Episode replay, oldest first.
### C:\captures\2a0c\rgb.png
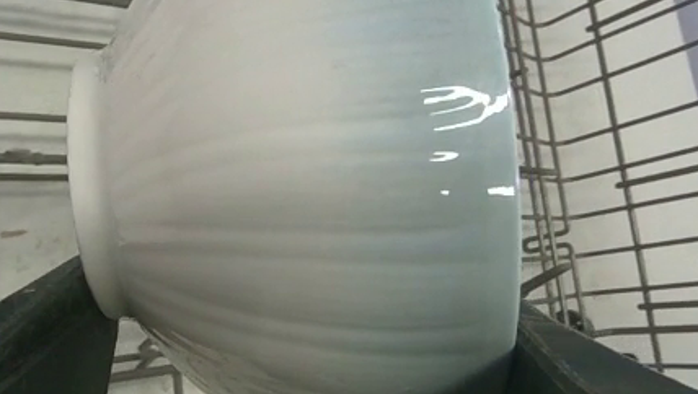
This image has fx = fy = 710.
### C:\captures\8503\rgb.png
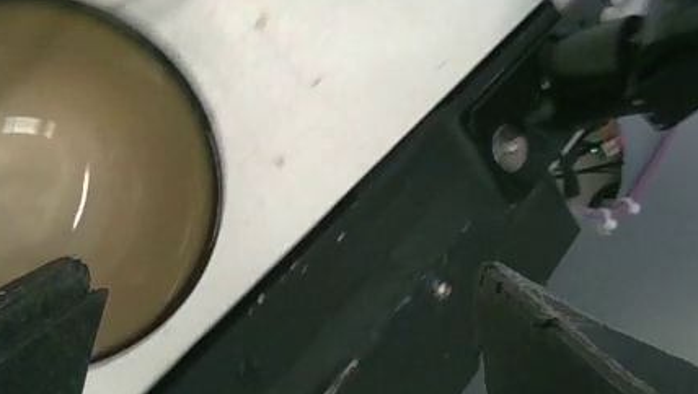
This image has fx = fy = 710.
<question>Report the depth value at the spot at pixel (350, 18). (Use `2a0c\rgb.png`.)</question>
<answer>3.6 inches</answer>
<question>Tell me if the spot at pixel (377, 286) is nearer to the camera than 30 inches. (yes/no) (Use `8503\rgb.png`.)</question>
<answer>Yes</answer>
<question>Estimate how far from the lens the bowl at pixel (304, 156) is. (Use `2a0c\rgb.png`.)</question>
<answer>3.5 inches</answer>
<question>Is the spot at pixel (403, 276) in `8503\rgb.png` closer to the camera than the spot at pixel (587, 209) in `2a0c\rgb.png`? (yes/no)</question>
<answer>Yes</answer>
